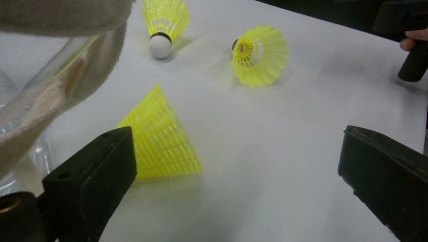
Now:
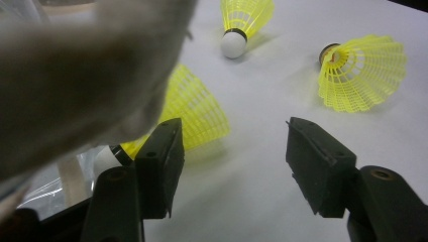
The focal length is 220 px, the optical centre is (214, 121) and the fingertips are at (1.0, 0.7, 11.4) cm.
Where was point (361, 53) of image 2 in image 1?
[260, 42]
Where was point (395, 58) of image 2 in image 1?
[280, 42]
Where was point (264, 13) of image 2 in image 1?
[183, 19]
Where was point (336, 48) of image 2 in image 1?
[242, 41]
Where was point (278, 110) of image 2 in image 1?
[207, 93]
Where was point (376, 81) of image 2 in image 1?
[273, 61]
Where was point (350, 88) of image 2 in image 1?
[258, 69]
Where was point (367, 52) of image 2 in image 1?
[263, 41]
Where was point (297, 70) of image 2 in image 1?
[217, 61]
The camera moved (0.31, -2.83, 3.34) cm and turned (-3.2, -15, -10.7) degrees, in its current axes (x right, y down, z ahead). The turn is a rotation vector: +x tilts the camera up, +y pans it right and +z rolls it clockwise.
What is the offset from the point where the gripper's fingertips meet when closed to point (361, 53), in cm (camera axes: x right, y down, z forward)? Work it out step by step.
Match in image 1: (260, 42)
Lens distortion: small, but the point shifts too little to triangulate reliably
Depth ≈ 19.3 cm
Right of the camera ≈ 13.1 cm
Down from the camera ≈ -6.0 cm
From the fingertips = (right, down, depth) − fingertips = (13.1, -6.0, 19.3) − (1.0, 0.7, 11.4) = (12.1, -6.7, 7.9) cm
Would the fingertips close on that exact spot? no
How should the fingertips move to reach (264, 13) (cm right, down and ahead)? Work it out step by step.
Match in image 1: (183, 19)
Lens distortion: small
With the camera's turn undone = (183, 19) rotated by (3.2, 15, 10.7) degrees = (262, 4)
Parallax in y = 4 − 13 = -9 px, too small to triangulate
Depth ≈ 24.8 cm
Right of the camera ≈ 5.8 cm
Down from the camera ≈ -12.2 cm
From the fingertips = (right, down, depth) − fingertips = (5.8, -12.2, 24.8) − (1.0, 0.7, 11.4) = (4.8, -12.9, 13.4) cm
Would the fingertips close on that exact spot? no
